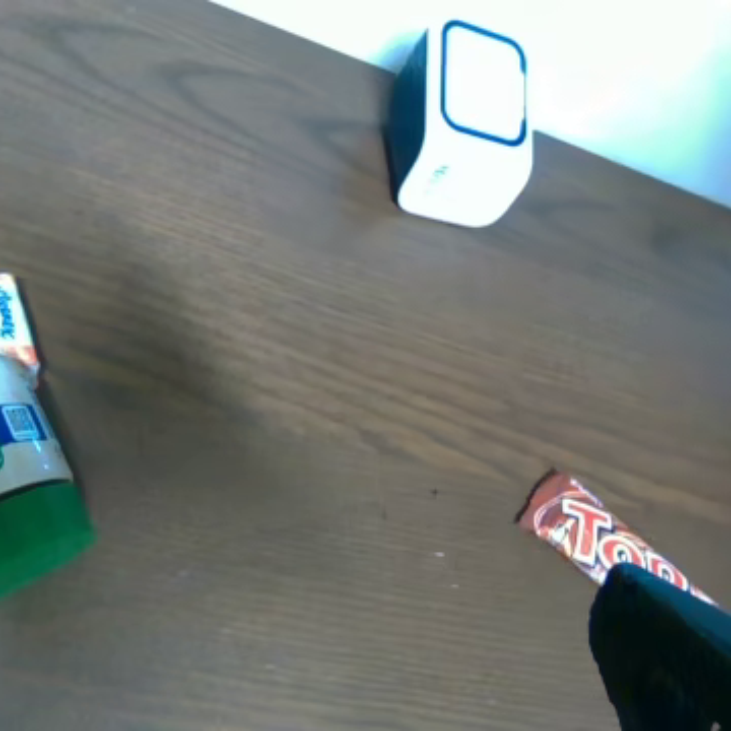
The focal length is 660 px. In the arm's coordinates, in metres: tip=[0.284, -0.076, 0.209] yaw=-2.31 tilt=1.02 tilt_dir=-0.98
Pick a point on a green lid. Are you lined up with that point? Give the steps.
Green lid: pixel (5, 545)
Where the gripper would land, going straight down: (70, 691)
Gap right in the picture ≈ -0.037 m
Gap up in the picture ≈ 0.042 m
Picture right, in the arm's axes = (cos(yaw), sin(yaw)) = (cos(-2.31), sin(-2.31)) = (-0.674, -0.739)
Picture up, in the arm's axes = (-sin(yaw), cos(yaw)) = (0.739, -0.674)
Move = gap right * picture right + gap up * picture up = -0.037 * (-0.674, -0.739) + 0.042 * (0.739, -0.674) = (0.056, -0.001) m
Goal = tip + move = (0.284, -0.076) + (0.056, -0.001) = (0.340, -0.077) m
Distance to move = sqrt(0.056^2 + (-0.001)^2) = 0.056 m
Lined up (within 0.02 m)? 0.056 >= 0.02, so no
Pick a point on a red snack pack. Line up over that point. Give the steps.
Red snack pack: pixel (569, 518)
Where the gripper would land, going straight down: (70, 691)
Gap right in the picture ≈ 0.269 m
Gap up in the picture ≈ 0.097 m
Picture right, in the arm's axes = (cos(yaw), sin(yaw)) = (cos(-2.31), sin(-2.31)) = (-0.674, -0.739)
Picture up, in the arm's axes = (-sin(yaw), cos(yaw)) = (0.739, -0.674)
Move = gap right * picture right + gap up * picture up = 0.269 * (-0.674, -0.739) + 0.097 * (0.739, -0.674) = (-0.110, -0.264) m
Goal = tip + move = (0.284, -0.076) + (-0.110, -0.264) = (0.174, -0.340) m
Distance to move = sqrt((-0.110)^2 + (-0.264)^2) = 0.286 m
Lined up to begin with (within 0.02 m)? 0.286 >= 0.02, so no
